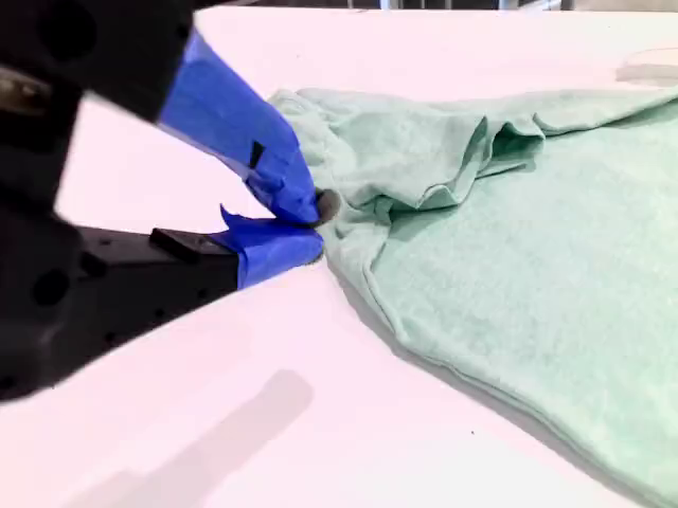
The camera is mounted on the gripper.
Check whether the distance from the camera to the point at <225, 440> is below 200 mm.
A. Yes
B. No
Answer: A. Yes
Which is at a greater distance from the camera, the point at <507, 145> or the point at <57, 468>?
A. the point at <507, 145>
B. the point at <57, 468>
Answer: A. the point at <507, 145>
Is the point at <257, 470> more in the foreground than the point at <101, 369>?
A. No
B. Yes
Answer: B. Yes
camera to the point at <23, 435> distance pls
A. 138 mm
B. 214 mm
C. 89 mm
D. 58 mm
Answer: A. 138 mm
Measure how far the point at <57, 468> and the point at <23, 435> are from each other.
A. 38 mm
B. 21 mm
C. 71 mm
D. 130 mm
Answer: B. 21 mm
